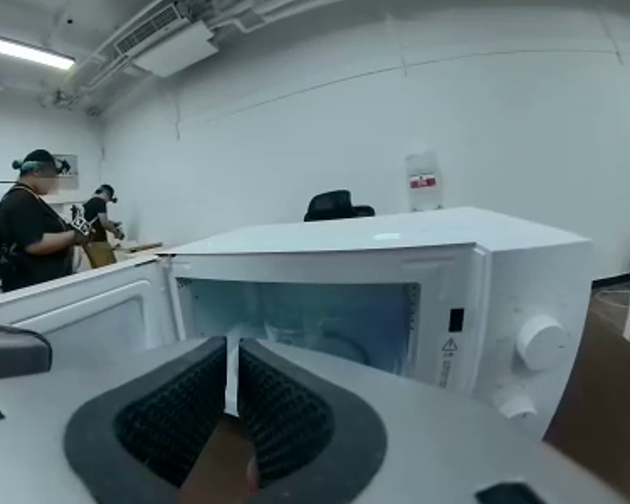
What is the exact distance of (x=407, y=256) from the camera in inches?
8.78

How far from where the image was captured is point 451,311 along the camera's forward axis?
0.738 ft

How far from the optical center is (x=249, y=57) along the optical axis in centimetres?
223.6

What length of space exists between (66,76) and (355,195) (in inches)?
150.28

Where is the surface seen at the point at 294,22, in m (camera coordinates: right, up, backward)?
(-0.047, 2.341, -2.056)

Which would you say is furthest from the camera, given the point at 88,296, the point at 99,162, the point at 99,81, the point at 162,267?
the point at 99,162

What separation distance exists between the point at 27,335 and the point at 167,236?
10.971ft

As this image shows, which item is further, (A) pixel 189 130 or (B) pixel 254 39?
(A) pixel 189 130

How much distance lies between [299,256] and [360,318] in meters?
0.304

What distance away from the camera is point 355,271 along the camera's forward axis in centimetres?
23.7

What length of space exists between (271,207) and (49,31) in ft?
10.686

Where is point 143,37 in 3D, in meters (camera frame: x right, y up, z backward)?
(-1.527, 2.110, -1.568)

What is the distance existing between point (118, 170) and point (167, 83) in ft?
5.096

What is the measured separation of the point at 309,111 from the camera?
2.255 m

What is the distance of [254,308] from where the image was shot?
545 millimetres

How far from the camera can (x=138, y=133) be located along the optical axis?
271.4 centimetres

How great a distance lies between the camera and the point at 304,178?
2.395 meters

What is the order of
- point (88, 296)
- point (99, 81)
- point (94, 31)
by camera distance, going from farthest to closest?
point (99, 81) → point (94, 31) → point (88, 296)

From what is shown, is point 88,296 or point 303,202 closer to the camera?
point 88,296

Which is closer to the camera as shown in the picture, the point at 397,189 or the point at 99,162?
the point at 397,189

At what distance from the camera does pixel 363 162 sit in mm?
2254

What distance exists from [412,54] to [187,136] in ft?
8.410

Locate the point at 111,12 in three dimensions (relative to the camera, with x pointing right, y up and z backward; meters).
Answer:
(-1.949, 2.563, -1.394)
